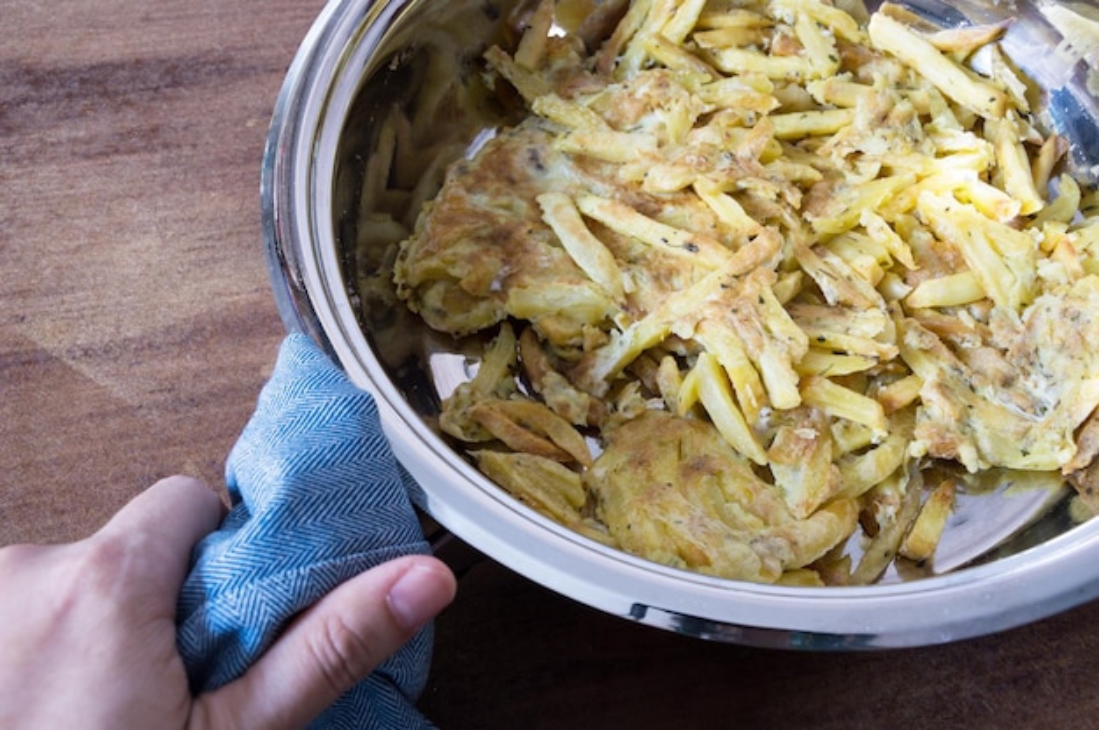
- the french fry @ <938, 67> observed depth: 62.7 cm
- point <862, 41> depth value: 64.8 cm
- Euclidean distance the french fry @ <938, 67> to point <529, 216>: 17.9 cm
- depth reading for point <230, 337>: 60.6 cm
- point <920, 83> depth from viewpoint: 63.6 cm
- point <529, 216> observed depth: 57.7 cm
